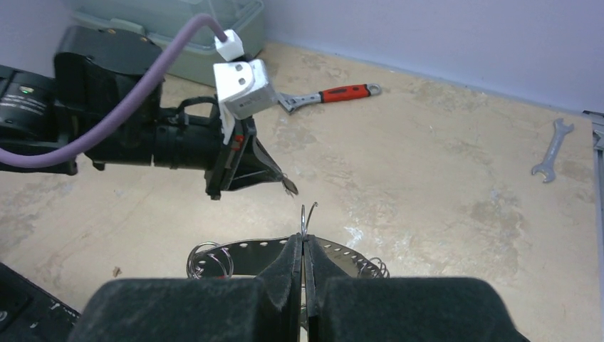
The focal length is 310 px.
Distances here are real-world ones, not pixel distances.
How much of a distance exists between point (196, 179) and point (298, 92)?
0.29m

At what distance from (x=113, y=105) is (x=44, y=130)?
0.06m

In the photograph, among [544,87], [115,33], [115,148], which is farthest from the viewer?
[544,87]

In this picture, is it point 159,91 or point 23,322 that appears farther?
point 23,322

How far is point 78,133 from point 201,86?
50.1 cm

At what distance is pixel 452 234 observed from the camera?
490mm

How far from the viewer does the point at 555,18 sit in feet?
1.79

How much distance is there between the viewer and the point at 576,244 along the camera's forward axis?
0.47m

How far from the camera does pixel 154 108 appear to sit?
25.9 cm

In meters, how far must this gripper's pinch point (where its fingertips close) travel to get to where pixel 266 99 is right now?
0.15

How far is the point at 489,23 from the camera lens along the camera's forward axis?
59.4 cm

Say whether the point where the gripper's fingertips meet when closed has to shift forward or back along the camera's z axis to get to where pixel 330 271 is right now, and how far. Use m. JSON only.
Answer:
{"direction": "back", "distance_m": 0.056}

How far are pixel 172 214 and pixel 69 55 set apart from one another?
371 millimetres

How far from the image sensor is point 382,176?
1.828 feet

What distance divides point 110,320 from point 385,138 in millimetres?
606

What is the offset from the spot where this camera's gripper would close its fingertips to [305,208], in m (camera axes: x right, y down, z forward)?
(-0.002, 0.030, 0.381)

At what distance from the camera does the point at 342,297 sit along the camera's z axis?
0.04 meters

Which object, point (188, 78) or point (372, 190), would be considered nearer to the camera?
point (372, 190)

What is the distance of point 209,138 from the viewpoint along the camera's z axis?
12.05 inches

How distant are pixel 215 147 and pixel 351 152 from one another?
13.13 inches

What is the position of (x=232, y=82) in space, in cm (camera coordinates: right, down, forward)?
(-6.3, -7.7, 25.8)

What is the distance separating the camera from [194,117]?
0.31 m

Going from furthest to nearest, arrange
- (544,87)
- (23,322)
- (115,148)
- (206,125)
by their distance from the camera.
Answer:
(544,87)
(23,322)
(206,125)
(115,148)

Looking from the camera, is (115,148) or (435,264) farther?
(435,264)

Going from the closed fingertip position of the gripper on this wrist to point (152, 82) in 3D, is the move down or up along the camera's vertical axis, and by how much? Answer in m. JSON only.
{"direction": "up", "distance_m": 0.092}

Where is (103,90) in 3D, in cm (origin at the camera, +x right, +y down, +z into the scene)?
(-14.9, -6.1, 22.3)

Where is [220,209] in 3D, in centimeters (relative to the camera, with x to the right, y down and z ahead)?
(-15.1, 6.0, 53.6)
